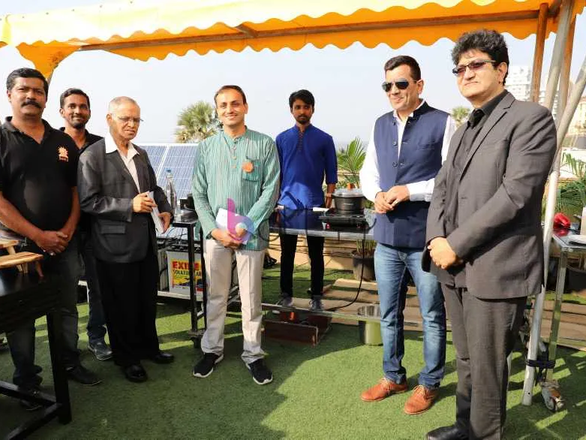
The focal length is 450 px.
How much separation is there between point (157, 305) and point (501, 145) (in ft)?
13.2

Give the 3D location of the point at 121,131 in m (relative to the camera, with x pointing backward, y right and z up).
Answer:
(-3.09, -1.16, 0.60)

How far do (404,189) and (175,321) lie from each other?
2.81m

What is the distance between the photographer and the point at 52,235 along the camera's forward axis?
2.92 m

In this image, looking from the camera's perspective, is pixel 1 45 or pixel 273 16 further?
pixel 1 45

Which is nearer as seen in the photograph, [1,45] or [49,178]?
[49,178]

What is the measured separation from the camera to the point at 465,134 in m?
2.13

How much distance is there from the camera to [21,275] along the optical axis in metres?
2.59

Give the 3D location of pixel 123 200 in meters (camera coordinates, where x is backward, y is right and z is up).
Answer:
(-3.08, -1.14, 0.13)

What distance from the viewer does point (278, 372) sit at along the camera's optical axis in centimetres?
335

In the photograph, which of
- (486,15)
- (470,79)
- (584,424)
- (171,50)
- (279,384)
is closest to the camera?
(470,79)

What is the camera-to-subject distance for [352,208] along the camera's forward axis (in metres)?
3.35

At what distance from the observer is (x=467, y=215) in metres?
2.03

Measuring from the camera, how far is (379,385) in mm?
2977

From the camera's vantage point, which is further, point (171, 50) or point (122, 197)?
point (171, 50)

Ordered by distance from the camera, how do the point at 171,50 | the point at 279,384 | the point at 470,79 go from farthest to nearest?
the point at 171,50, the point at 279,384, the point at 470,79

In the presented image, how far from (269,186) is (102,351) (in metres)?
1.92

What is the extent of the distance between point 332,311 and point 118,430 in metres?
1.80

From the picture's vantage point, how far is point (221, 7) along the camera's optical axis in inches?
120

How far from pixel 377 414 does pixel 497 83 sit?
6.58ft

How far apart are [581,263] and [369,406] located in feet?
11.6

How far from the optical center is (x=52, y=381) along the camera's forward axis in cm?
331

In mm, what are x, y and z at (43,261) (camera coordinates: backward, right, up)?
(-3031, -1644, -275)
